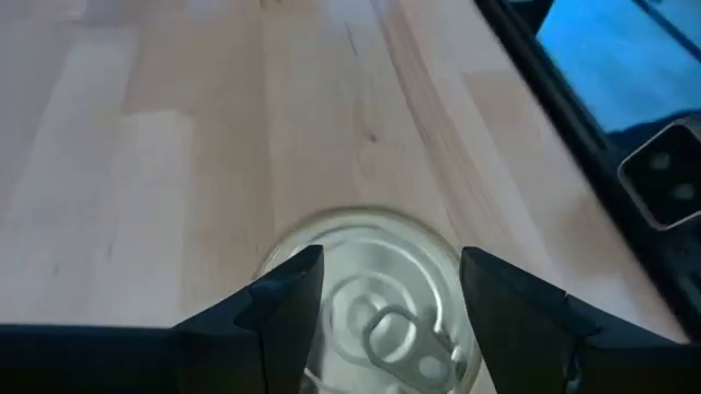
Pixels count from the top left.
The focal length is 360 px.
Question: Guess how far the spot at pixel column 628, row 94 is from the lens. No need to be exact.
Answer: 0.25 m.

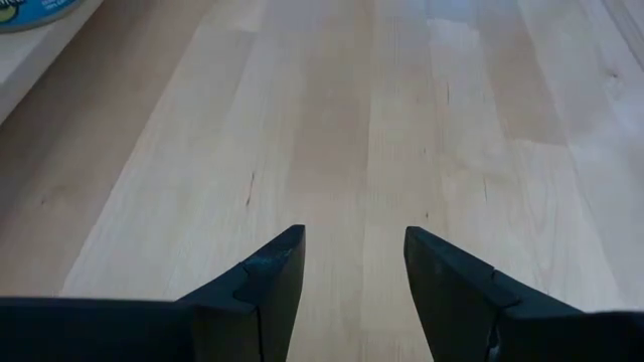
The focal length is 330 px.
Question: Guess how far the spot at pixel column 490, row 111 is from the lens. No need to be exact.
Answer: 0.24 m.

